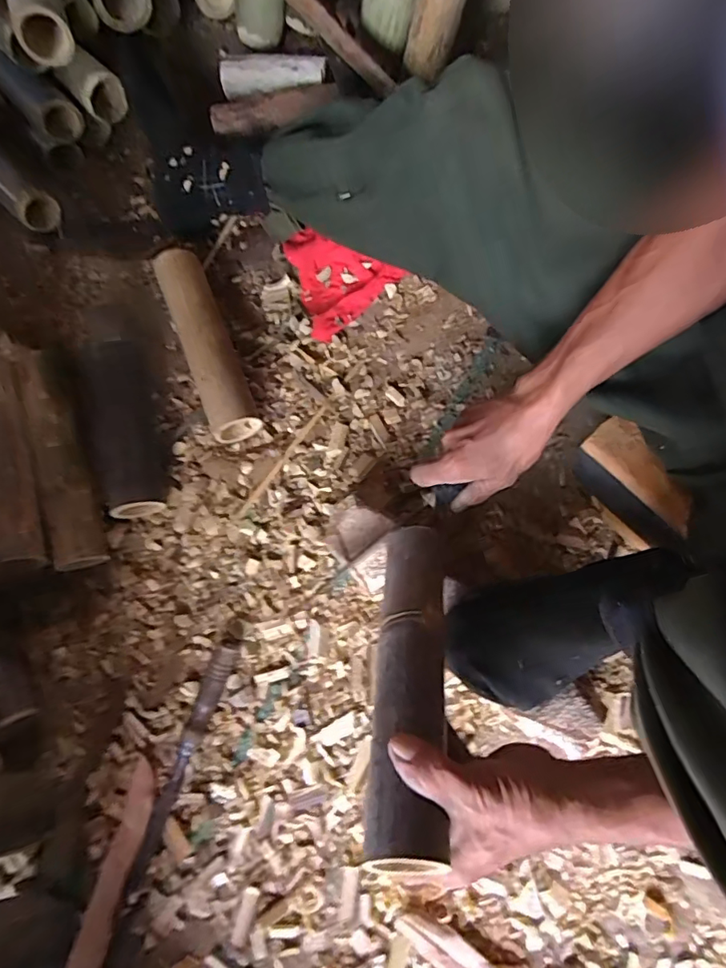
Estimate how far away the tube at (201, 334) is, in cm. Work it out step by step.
Edge pixels: (172, 247), (241, 444)
Real size ≈ 25.9 cm
Size in pixels = sqrt((241 - 172)^2 + (444 - 247)^2) = 209 px
Focal length ≈ 530 px
Distance = focal length * real size / size in pixels = 530 * 25.9 / 209 = 65.7 cm
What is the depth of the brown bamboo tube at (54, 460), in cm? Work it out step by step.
Edge pixels: (38, 350), (82, 569)
Real size ≈ 25.9 cm
Size in pixels = sqrt((82 - 38)^2 + (569 - 350)^2) = 223 px
Distance = focal length * real size / size in pixels = 530 * 25.9 / 223 = 61.6 cm
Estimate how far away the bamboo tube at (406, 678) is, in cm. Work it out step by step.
Edge pixels: (408, 525), (406, 872)
Real size ≈ 27.8 cm
Size in pixels = sqrt((408 - 406)^2 + (872 - 525)^2) = 347 px
Distance = focal length * real size / size in pixels = 530 * 27.8 / 347 = 42.5 cm
